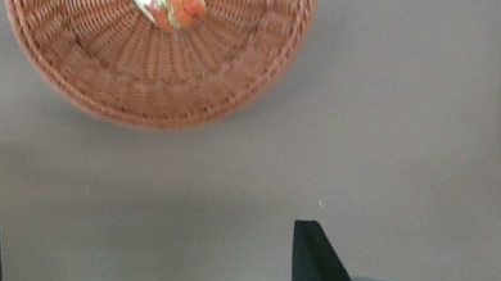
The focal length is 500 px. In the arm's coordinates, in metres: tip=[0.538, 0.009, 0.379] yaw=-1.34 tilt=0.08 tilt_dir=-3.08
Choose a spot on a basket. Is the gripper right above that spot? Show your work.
Basket: pixel (267, 45)
Going straight down, the gripper lands at: (177, 34)
Error right in the picture ~ 0.090 m
Error up in the picture ~ -0.009 m
Picture right, in the arm's axes = (cos(yaw), sin(yaw)) = (cos(-1.34), sin(-1.34)) = (0.229, -0.973)
Picture up, in the arm's axes = (-sin(yaw), cos(yaw)) = (0.973, 0.229)
Move = error right * picture right + error up * picture up = 0.090 * (0.229, -0.973) + (-0.009) * (0.973, 0.229) = (0.012, -0.090) m
New position = tip + move = (0.538, 0.009) + (0.012, -0.090) = (0.550, -0.081) m
Distance to move = sqrt(0.012**2 + (-0.090)**2) = 0.091 m
Lined up (within 0.02 m)? 0.091 >= 0.02, so no
